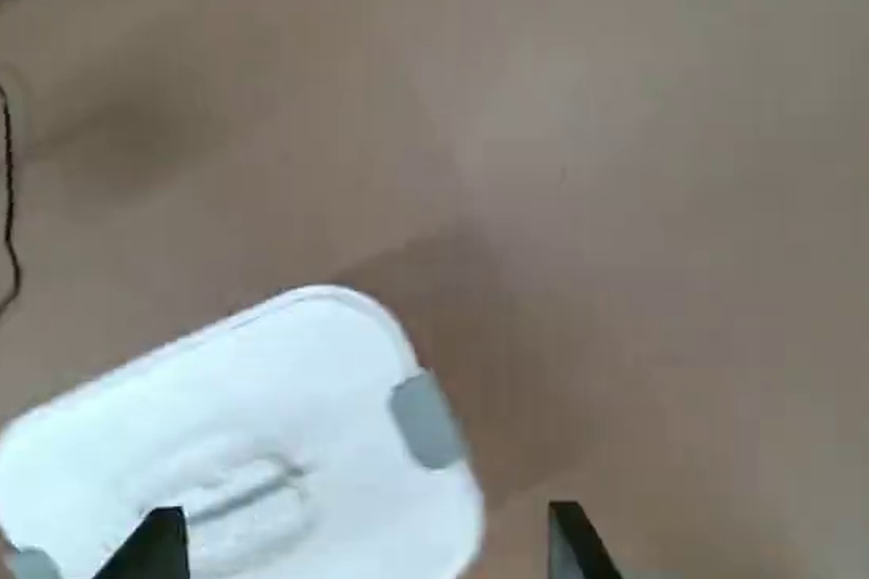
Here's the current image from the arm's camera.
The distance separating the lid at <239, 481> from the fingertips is 0.306 metres.
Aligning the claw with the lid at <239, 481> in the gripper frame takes 0.110 metres left and 0.109 metres down.
